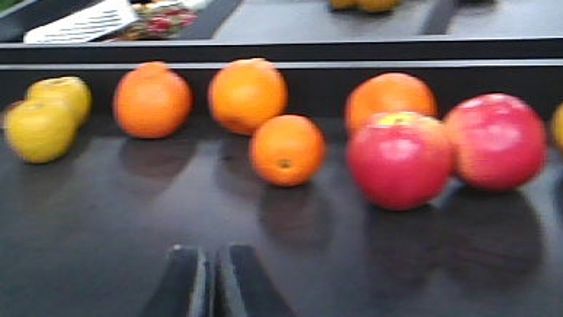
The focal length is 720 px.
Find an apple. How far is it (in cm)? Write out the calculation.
Pixel: (498, 135)
Edges: (486, 93), (510, 188)
Size in pixels = √((510 − 486)² + (188 − 93)²) = 98 px
True size ≈ 9.3 cm
Distance from the camera = focal length × true size / size in pixels = 720 × 9.3 / 98 = 68.3 cm
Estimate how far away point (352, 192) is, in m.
0.743
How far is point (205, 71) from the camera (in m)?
0.967
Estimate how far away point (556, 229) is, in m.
0.641
